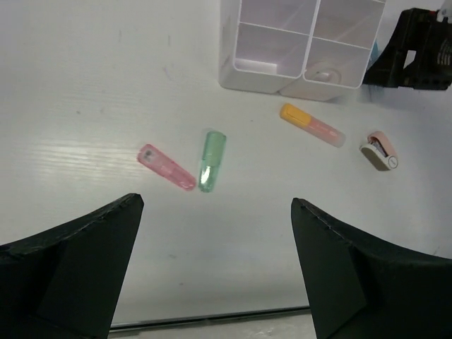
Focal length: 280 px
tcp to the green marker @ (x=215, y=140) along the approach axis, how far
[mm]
194 millimeters
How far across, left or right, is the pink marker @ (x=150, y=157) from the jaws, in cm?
Left: 9.3 centimeters
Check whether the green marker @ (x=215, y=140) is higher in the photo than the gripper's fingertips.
Yes
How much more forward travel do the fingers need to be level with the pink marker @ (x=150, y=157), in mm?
158 millimeters
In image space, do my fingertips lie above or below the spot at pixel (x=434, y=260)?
Above
